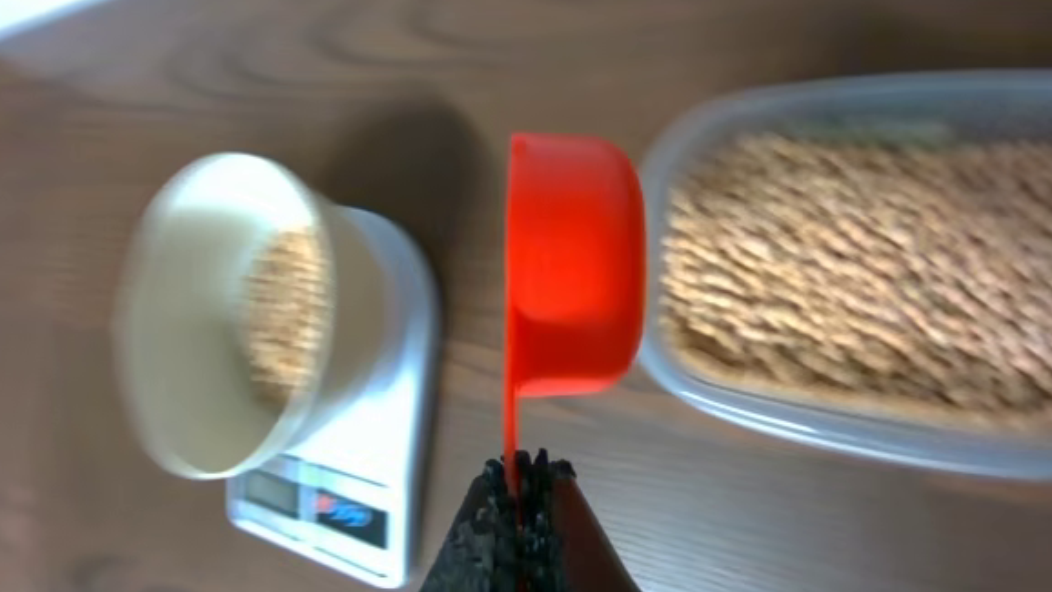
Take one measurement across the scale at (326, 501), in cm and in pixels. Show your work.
Actual size ≈ 20.0 cm
Edge pixels: (306, 555), (427, 268)
Apparent size = √((427 − 306)² + (555 − 268)²) = 311 px
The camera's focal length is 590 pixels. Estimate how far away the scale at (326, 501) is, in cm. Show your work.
Distance from the camera = focal length × actual size ÷ apparent size = 590 × 20.0 ÷ 311 = 37.9 cm
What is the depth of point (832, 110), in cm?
20.3
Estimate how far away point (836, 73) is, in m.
0.265
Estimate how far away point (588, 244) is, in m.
0.108
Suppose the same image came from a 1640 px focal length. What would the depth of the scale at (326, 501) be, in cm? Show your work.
Distance from the camera = focal length × actual size ÷ apparent size = 1640 × 20.0 ÷ 311 = 105.5 cm
